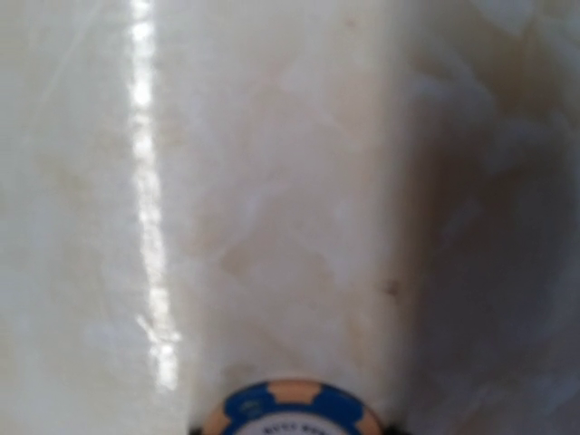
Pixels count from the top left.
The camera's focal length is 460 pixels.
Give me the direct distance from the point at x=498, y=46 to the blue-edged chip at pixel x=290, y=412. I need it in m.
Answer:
approx 0.077 meters
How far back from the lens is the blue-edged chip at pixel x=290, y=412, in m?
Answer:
Maybe 0.087 meters.
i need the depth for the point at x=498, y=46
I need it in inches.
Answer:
The depth is 2.7 inches.
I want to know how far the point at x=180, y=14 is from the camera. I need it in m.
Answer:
Roughly 0.070 meters from the viewpoint.
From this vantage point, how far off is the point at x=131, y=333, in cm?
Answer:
8.8 centimeters or so.
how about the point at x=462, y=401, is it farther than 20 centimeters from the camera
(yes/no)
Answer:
No.
